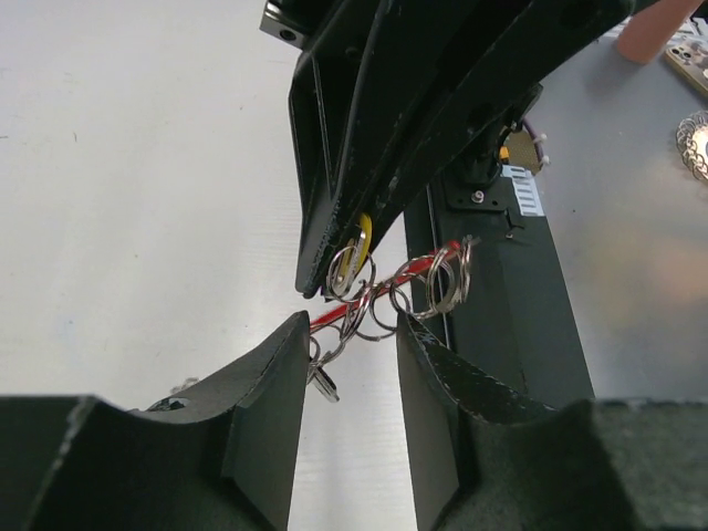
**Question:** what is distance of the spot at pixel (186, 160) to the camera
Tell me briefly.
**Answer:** Close to 44.7 centimetres.

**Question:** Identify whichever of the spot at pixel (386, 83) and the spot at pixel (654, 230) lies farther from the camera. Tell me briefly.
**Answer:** That would be the spot at pixel (654, 230).

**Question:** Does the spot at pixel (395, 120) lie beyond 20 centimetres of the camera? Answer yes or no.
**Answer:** No

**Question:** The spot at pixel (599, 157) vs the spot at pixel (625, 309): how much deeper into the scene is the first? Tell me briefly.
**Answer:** Roughly 9.8 centimetres farther from the camera.

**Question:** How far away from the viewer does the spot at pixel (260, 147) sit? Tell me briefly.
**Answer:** Around 47.0 centimetres.

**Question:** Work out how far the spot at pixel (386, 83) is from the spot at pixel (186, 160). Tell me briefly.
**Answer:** The distance is about 38.6 centimetres.

